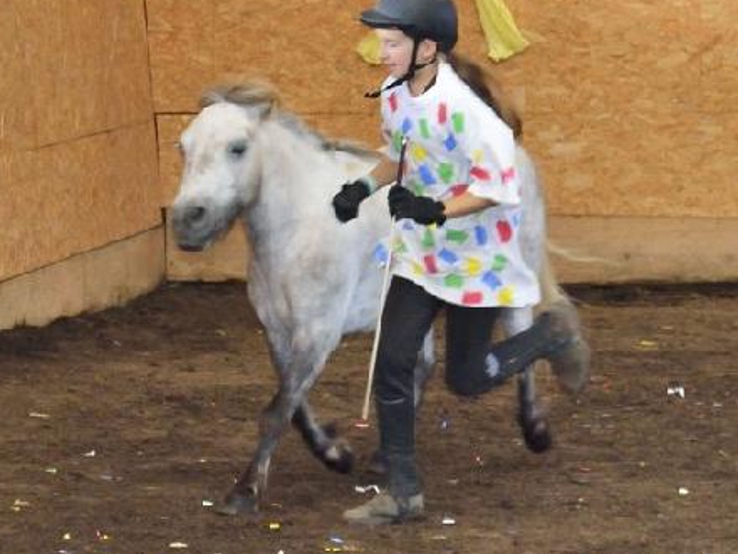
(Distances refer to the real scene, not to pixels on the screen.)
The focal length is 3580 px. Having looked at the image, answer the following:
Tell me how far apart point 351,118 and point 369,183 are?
6.46ft

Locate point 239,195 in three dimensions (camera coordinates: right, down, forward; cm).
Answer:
(-38, -24, 1052)

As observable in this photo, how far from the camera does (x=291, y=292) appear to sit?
10901 millimetres

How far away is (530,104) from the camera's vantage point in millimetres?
13083

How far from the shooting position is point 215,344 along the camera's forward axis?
13.1m

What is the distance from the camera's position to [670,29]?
42.5 ft

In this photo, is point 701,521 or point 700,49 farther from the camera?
point 700,49

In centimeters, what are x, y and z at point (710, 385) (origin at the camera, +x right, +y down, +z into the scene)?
(124, 39, 1301)

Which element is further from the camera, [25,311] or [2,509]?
[25,311]

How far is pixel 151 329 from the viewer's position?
1275 centimetres

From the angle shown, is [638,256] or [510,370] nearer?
[510,370]

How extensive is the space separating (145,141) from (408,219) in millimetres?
2576

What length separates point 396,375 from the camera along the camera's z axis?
1043 centimetres

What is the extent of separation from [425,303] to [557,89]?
9.34 ft

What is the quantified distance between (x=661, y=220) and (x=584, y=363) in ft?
6.00

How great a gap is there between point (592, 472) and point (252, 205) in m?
1.64

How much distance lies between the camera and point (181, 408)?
1257 cm

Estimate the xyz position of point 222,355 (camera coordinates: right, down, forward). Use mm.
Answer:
(-542, 288, 13227)

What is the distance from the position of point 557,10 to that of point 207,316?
1.69 m

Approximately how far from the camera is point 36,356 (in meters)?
12.9

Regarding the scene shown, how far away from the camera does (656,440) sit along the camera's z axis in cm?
1226
